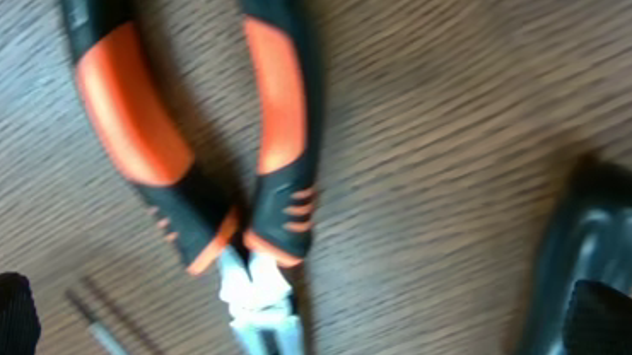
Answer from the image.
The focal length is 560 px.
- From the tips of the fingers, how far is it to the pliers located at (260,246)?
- 4.3 cm away.
